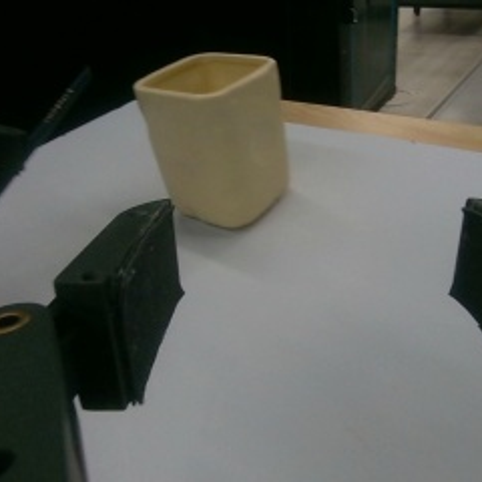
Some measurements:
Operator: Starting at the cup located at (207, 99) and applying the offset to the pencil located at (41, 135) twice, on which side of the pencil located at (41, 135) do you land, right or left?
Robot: left
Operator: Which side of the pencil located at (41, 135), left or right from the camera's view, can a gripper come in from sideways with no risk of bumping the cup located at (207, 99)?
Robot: left
